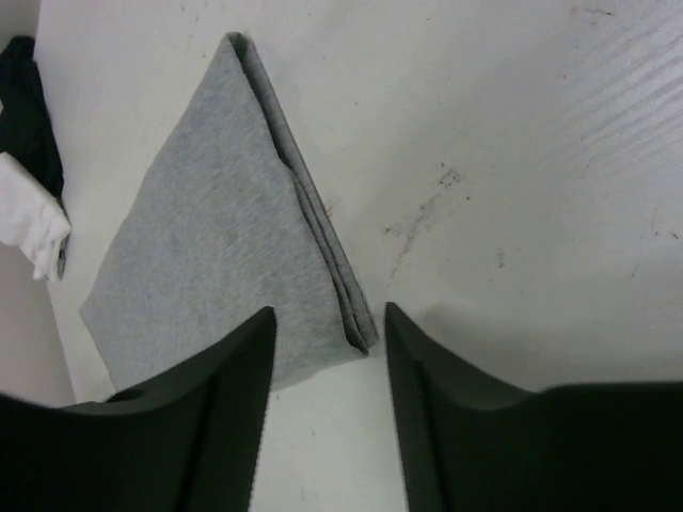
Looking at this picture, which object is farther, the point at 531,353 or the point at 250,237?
the point at 250,237

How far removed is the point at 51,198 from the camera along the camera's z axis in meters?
0.56

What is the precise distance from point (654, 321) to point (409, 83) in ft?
0.37

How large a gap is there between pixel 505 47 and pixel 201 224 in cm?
20.2

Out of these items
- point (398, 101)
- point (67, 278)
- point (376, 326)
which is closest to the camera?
point (398, 101)

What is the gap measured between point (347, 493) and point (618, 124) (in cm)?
20.6

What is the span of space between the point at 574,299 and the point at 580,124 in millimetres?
52

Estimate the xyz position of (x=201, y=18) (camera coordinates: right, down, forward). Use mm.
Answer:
(-87, -148, 255)

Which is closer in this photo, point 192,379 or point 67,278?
point 192,379

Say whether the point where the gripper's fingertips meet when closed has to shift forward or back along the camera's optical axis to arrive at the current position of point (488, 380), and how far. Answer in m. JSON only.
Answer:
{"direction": "back", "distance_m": 0.067}

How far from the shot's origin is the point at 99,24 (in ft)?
1.24

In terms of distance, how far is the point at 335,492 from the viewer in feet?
0.75

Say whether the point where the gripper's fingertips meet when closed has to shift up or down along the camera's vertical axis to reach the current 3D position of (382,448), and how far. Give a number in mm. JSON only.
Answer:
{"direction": "down", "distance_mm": 70}

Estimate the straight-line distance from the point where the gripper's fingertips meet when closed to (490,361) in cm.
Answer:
6.0

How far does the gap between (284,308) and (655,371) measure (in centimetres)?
16.1

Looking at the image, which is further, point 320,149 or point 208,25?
point 208,25

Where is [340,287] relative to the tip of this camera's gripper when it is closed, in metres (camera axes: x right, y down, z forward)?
(0.004, -0.006, 0.049)

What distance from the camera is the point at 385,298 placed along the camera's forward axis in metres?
0.18

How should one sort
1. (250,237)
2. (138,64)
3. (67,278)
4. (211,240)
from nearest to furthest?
1. (250,237)
2. (211,240)
3. (138,64)
4. (67,278)

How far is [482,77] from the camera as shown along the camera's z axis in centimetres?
13.7

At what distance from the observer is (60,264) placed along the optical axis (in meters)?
0.62

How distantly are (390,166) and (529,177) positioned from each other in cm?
5.6

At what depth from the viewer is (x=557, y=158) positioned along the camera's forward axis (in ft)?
0.41

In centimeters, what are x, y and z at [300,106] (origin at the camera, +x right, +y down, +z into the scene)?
(-2.1, -7.4, 20.2)

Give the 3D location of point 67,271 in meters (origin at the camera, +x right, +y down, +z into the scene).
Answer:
(-0.410, 0.017, 0.617)

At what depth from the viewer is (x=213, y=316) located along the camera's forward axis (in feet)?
0.92

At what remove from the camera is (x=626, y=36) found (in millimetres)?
109
